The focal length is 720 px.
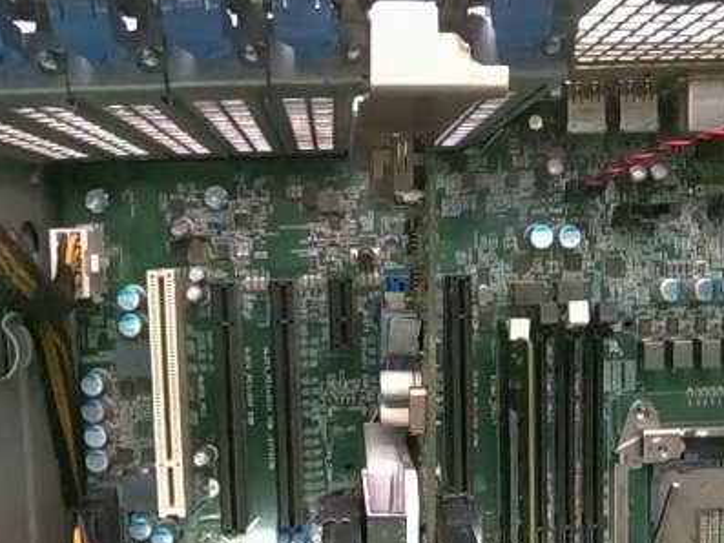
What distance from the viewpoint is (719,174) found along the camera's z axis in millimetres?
260

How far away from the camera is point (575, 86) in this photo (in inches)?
9.43

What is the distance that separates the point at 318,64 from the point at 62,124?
0.241 feet

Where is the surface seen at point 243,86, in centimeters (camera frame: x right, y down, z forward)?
(-2.4, -3.8, 14.9)

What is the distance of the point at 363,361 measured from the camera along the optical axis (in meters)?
0.256

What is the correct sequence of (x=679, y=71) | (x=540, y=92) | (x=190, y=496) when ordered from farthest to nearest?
1. (x=190, y=496)
2. (x=679, y=71)
3. (x=540, y=92)

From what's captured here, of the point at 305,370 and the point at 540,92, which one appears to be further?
the point at 305,370

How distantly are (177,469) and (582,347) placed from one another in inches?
5.82

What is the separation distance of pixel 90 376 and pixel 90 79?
0.433 ft

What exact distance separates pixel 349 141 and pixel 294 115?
1.85 inches

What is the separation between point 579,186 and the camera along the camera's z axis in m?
0.244

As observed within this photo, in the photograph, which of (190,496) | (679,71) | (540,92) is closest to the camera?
(540,92)

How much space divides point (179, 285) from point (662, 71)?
0.172m

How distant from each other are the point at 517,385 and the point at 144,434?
133 mm

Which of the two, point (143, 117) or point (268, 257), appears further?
point (268, 257)

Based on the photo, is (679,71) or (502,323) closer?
(679,71)

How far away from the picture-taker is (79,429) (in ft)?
0.819

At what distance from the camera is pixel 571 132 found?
0.798 feet

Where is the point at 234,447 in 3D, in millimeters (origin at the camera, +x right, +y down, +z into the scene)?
(-45, 63, 252)

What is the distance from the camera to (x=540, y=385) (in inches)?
10.07

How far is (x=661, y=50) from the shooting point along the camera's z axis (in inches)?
8.11

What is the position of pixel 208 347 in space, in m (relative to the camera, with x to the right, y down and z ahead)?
(-0.054, 0.027, 0.254)

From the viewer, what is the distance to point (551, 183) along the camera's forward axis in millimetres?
258
